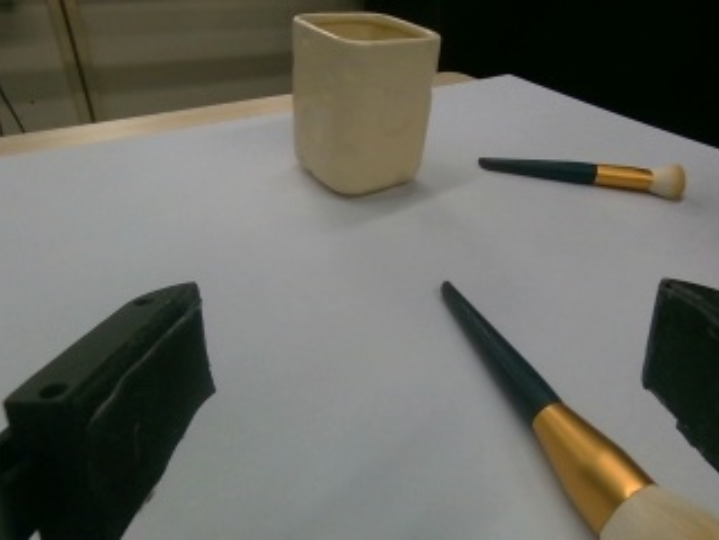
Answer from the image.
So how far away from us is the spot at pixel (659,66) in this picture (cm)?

It's about 79.2 cm away.

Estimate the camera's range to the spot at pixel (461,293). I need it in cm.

I'd estimate 28.0 cm.

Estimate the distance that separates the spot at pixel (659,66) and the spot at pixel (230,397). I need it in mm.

It comes to 897 mm.

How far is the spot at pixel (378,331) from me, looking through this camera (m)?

0.251 m or so.

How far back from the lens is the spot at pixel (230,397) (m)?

Somewhere near 0.213 m.

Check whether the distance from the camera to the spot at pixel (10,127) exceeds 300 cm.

no

